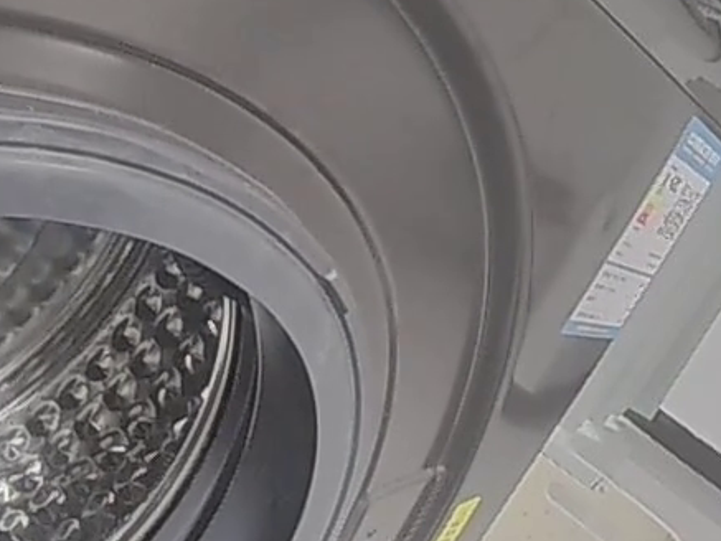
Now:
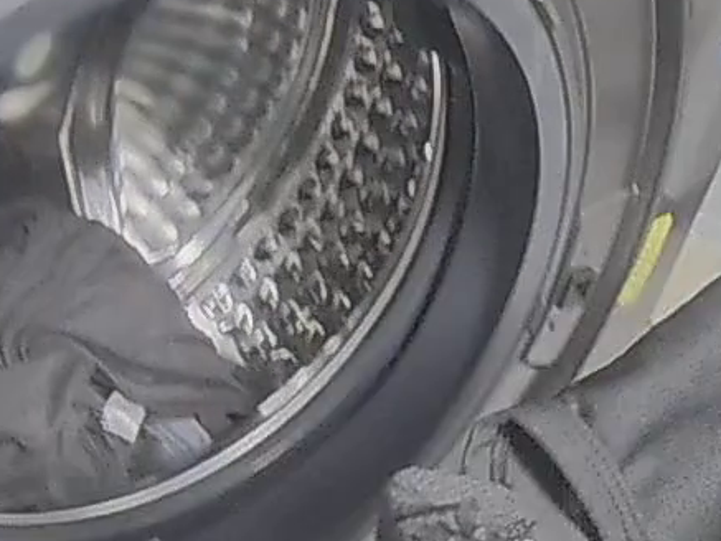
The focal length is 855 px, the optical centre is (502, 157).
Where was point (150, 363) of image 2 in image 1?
out of view
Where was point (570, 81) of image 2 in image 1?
[364, 363]
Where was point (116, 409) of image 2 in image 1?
out of view
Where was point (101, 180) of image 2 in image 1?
out of view
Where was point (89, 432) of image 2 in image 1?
out of view
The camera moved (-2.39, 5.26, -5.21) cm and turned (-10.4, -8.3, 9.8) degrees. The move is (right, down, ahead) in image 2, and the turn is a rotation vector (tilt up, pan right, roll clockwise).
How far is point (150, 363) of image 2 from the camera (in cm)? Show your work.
In image 1: out of view, so can't triangulate
Depth by eye ≈ 49.7 cm
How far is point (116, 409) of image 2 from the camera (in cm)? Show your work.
In image 1: out of view, so can't triangulate
Depth by eye ≈ 46.9 cm
